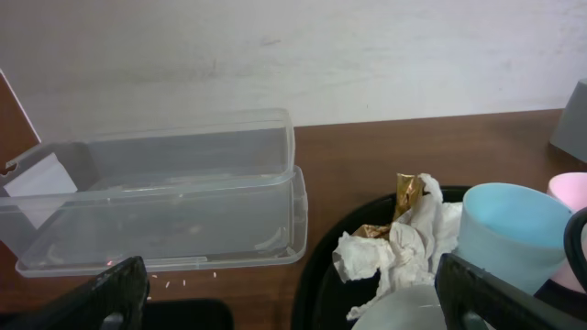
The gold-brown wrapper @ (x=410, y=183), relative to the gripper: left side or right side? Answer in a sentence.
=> To bring the tool in line with the gold-brown wrapper @ (x=410, y=183), nudge it right.
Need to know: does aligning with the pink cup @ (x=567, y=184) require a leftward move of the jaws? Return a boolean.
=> false
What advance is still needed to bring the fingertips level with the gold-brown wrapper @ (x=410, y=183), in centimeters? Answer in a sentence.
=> To be level with the gold-brown wrapper @ (x=410, y=183), the gripper must still advance 20.3 centimeters.
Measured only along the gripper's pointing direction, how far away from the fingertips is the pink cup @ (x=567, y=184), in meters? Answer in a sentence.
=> The remaining forward travel before the fingers are even with the pink cup @ (x=567, y=184) is 0.157 meters.
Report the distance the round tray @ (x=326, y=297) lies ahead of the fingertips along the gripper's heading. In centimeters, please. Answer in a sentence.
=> For the fingertips to be even with the round tray @ (x=326, y=297), the arm must advance 11.3 centimeters.
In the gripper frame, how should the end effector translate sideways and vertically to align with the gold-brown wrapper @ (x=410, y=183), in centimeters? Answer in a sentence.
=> In the gripper frame, pointing the fingers straight at the gold-brown wrapper @ (x=410, y=183) calls for a shift of 12.3 centimeters to the right and 8.3 centimeters down.
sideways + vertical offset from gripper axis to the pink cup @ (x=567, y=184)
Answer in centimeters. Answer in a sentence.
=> The sideways and vertical offset from the gripper's axis to the pink cup @ (x=567, y=184) is 24.2 centimeters to the right and 5.8 centimeters down.
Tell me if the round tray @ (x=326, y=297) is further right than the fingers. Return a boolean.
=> true
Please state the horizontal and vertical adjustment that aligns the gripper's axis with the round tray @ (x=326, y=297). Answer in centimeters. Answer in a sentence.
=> To center the round tray @ (x=326, y=297) on the tool axis, the gripper moves 2.9 centimeters to the right and 14.7 centimeters down.
